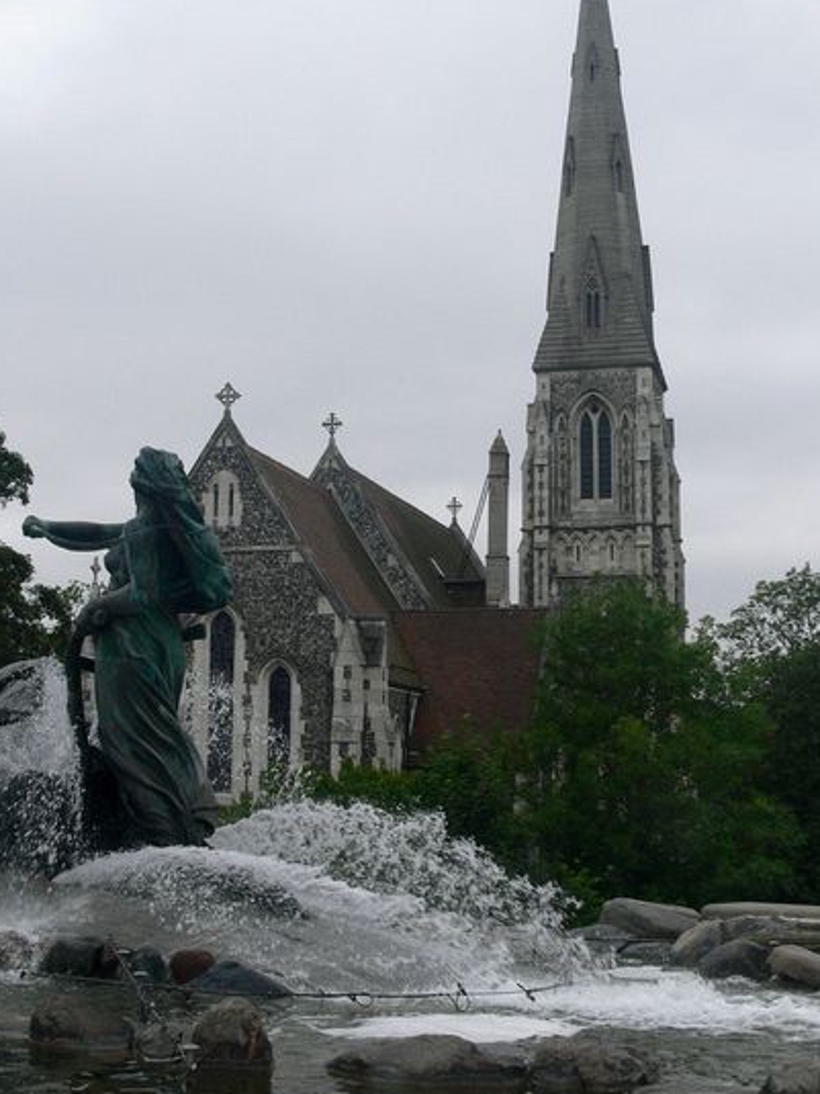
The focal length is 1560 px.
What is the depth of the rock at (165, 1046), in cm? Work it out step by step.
Edges: (133, 1047), (190, 1047)
Real size: about 28.0 cm
Apparent size = 190 - 133 = 57 px
Distance = focal length * real size / apparent size = 1560 * 28.0 / 57 = 766.3 cm
